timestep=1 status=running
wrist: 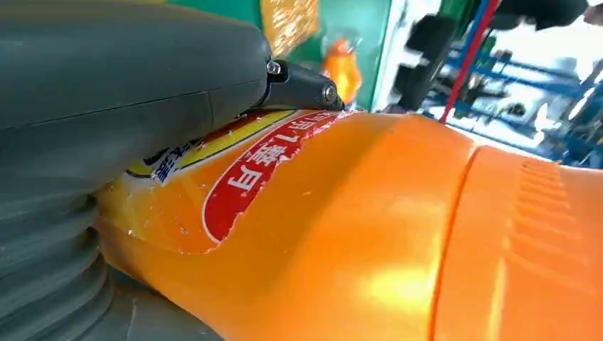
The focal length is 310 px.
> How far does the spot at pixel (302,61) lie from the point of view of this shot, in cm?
~47.4cm
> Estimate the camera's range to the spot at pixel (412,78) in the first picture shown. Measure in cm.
~86.9cm
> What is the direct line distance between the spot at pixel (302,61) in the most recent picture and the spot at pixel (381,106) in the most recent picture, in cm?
~47.8cm
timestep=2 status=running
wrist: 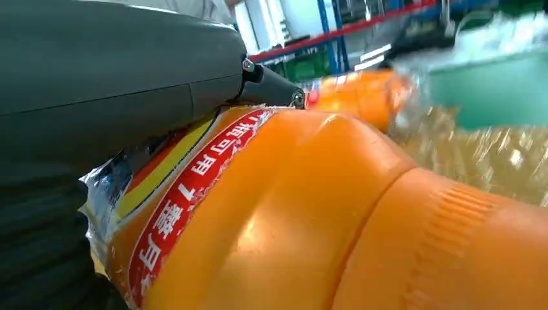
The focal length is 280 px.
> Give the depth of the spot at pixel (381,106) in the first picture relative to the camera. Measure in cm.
~89.5cm
